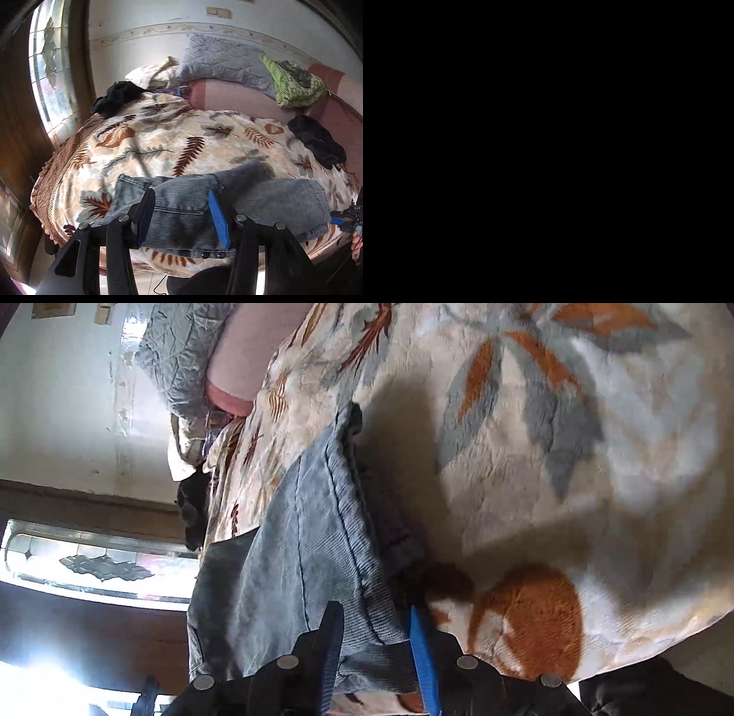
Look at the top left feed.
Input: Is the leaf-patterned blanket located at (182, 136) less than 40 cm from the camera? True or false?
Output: False.
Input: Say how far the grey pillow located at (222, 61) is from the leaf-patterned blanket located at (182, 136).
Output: 517 mm.
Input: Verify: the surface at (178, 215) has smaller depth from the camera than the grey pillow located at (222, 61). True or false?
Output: True.
